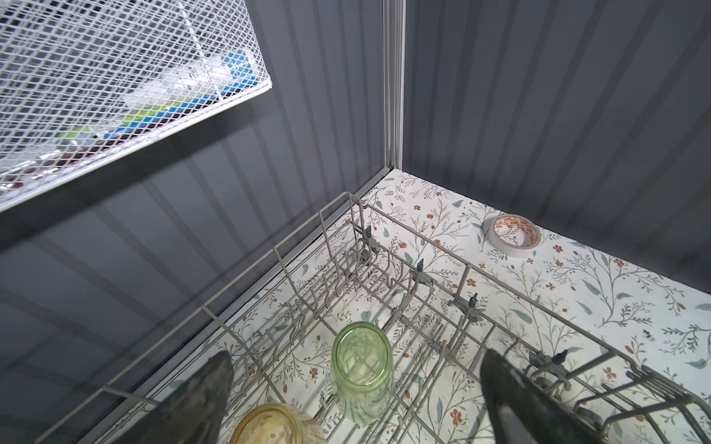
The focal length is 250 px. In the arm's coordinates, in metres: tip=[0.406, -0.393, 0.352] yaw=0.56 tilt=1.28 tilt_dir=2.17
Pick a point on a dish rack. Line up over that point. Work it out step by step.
Dish rack: pixel (440, 329)
Spot straight below the gripper: below the image
Error right in the image ≈ 0.104 m
Error up in the image ≈ 0.149 m
Image right, in the arm's axes = (cos(yaw), sin(yaw)) = (cos(0.56), sin(0.56)) = (0.847, 0.531)
Image up, in the arm's axes = (-sin(yaw), cos(yaw)) = (-0.531, 0.847)
Move = error right * image right + error up * image up = 0.104 * (0.847, 0.531) + 0.149 * (-0.531, 0.847) = (0.009, 0.181) m
Target = tip + move = (0.406, -0.393) + (0.009, 0.181) = (0.415, -0.212) m
Distance to move = sqrt(0.009^2 + 0.181^2) = 0.181 m
Already lined up (within 0.02 m)? 0.181 >= 0.02, so no
